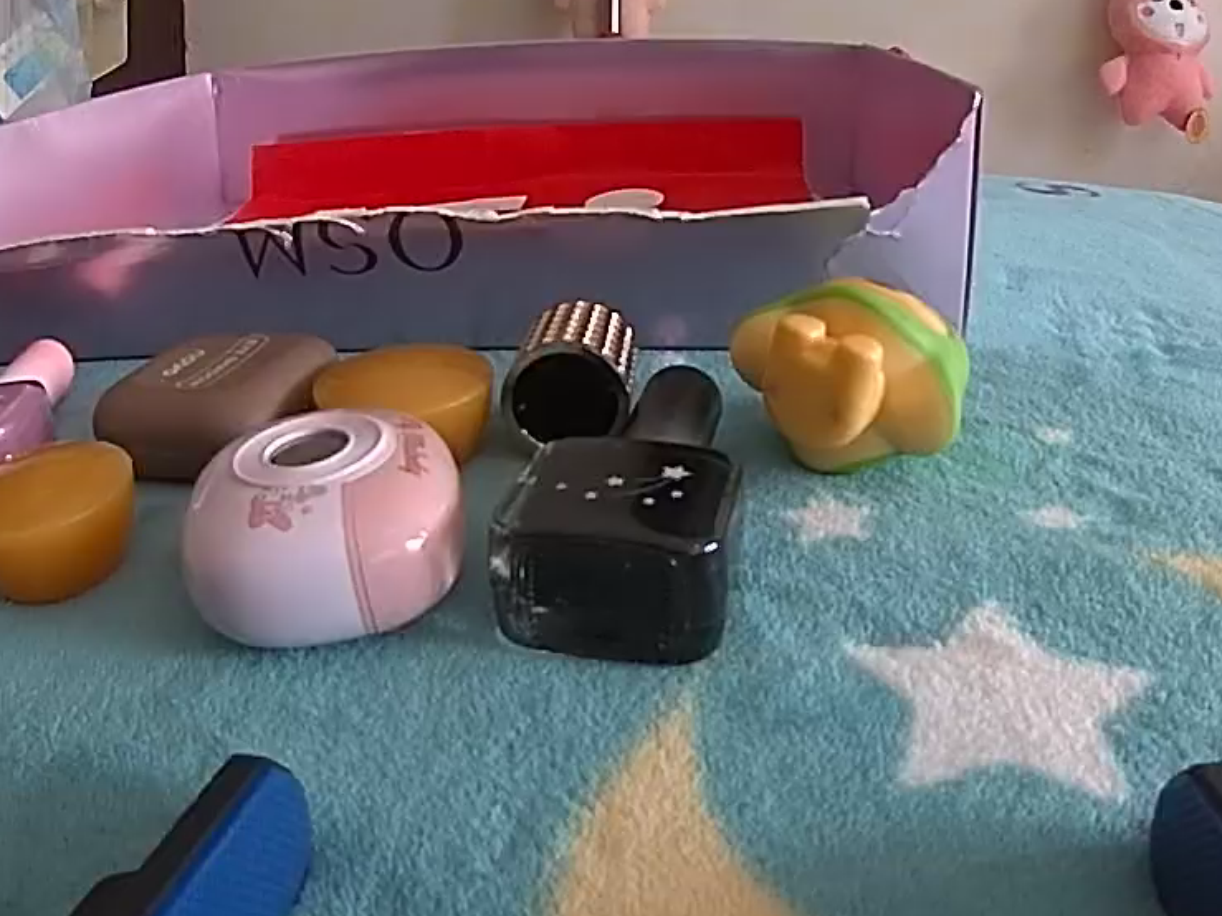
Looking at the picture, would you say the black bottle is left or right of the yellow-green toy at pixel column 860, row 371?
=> left
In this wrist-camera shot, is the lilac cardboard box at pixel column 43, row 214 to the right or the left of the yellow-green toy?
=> left
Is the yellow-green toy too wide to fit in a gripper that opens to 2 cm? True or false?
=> true
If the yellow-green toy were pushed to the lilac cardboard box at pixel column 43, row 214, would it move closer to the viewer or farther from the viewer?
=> farther
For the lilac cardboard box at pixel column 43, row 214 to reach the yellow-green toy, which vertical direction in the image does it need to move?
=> down
